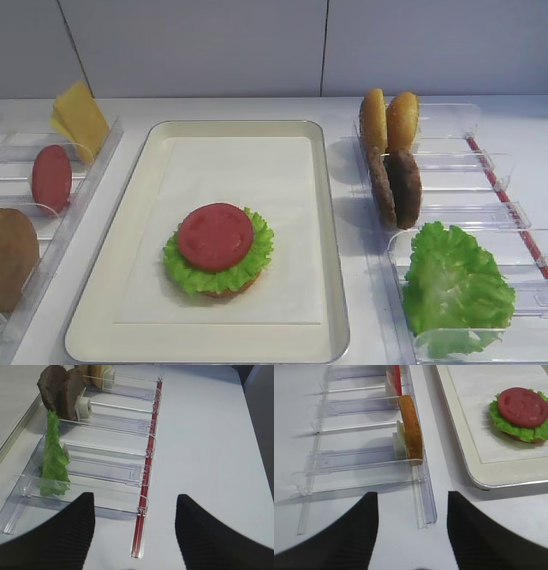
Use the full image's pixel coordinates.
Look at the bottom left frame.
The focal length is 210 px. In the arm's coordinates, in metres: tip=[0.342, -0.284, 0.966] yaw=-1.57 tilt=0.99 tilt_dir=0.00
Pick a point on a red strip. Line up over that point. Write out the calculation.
Red strip: at (148, 471)
Spot straight below the gripper: (135, 560)
Error right in the picture ≈ 0.019 m
Error up in the picture ≈ 0.134 m
Picture right, in the arm's axes = (cos(yaw), sin(yaw)) = (cos(-1.57), sin(-1.57)) = (0.001, -1.000)
Picture up, in the arm's axes = (-sin(yaw), cos(yaw)) = (1.000, 0.001)
Move = error right · picture right + error up · picture up = 0.019 · (0.001, -1.000) + 0.134 · (1.000, 0.001) = (0.134, -0.019) m
Target = tip + move = (0.342, -0.284) + (0.134, -0.019) = (0.476, -0.303) m
Length of the move = √(0.134² + (-0.019)²) = 0.135 m
Lined up before moving (within 0.02 m)? 0.135 ≥ 0.02, so no
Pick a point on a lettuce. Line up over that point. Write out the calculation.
Lettuce: at (53, 458)
Spot straight below the gripper: (135, 560)
Error right in the picture ≈ -0.104 m
Error up in the picture ≈ 0.103 m
Picture right, in the arm's axes = (cos(yaw), sin(yaw)) = (cos(-1.57), sin(-1.57)) = (0.001, -1.000)
Picture up, in the arm's axes = (-sin(yaw), cos(yaw)) = (1.000, 0.001)
Move = error right · picture right + error up · picture up = -0.104 · (0.001, -1.000) + 0.103 · (1.000, 0.001) = (0.103, 0.104) m
Target = tip + move = (0.342, -0.284) + (0.103, 0.104) = (0.445, -0.180) m
Length of the move = √(0.103² + 0.104²) = 0.146 m
Lined up before moving (within 0.02 m)? 0.146 ≥ 0.02, so no
